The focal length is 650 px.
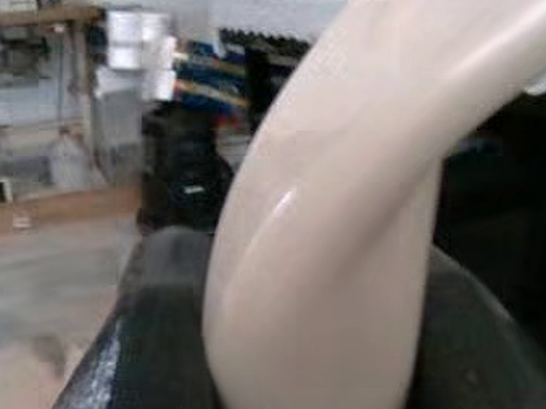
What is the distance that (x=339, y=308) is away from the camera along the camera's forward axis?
58 millimetres

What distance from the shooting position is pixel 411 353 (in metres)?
0.06

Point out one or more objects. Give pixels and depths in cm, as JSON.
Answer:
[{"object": "curved dustpan handle", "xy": [339, 292], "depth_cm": 5.7}]

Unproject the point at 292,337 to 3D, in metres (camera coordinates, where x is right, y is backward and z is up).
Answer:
(0.002, -0.058, -0.012)

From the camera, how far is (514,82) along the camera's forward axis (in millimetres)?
70

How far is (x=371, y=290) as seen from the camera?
2.28 inches

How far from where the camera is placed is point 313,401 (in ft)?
0.20

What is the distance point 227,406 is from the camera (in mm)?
61

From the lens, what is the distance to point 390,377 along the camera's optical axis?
0.06 metres

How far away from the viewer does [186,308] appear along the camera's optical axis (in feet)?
0.23
